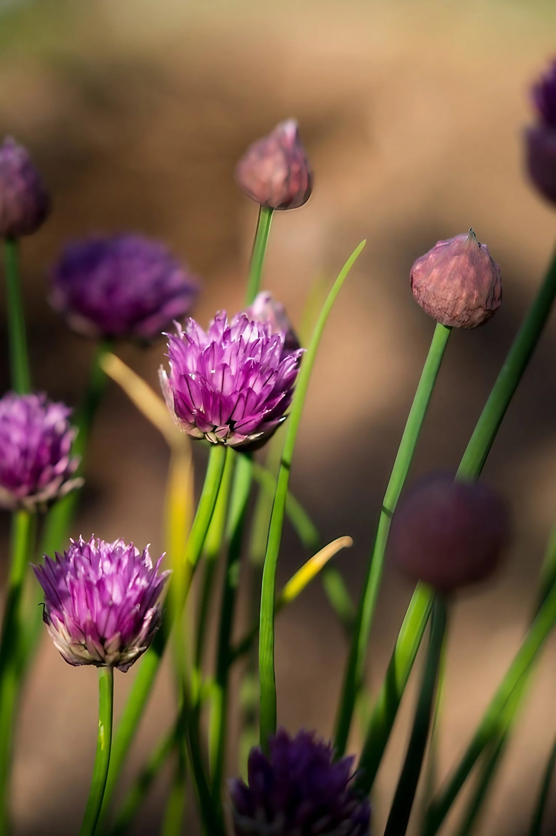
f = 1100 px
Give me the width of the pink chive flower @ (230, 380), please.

Approximately 0.029 m

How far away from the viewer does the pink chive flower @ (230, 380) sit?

Approximately 0.235 m

